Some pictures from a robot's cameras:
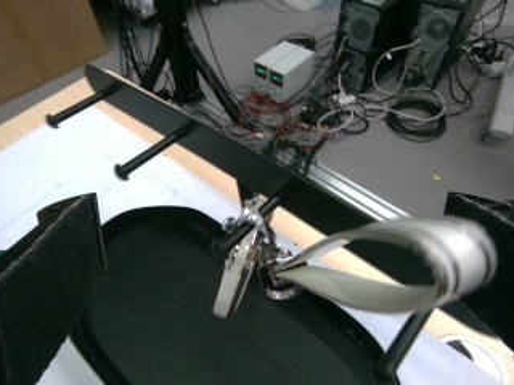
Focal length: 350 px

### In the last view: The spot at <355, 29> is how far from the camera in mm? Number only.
1381

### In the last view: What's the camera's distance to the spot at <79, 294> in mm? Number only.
77

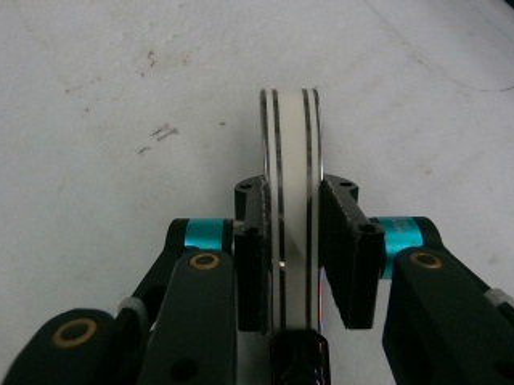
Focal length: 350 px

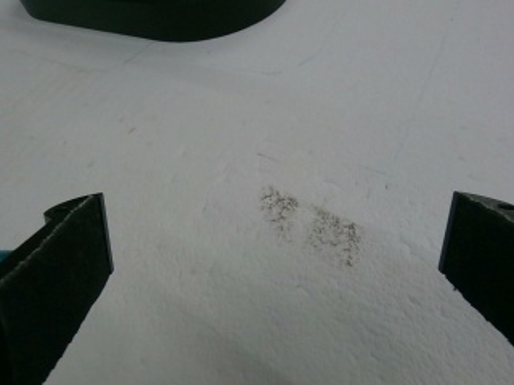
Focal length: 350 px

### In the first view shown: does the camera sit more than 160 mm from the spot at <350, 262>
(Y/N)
Y

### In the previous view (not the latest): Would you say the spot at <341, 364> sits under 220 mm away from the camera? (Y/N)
Y

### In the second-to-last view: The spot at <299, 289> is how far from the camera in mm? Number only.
88

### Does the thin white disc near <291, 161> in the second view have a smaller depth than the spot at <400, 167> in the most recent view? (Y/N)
Y

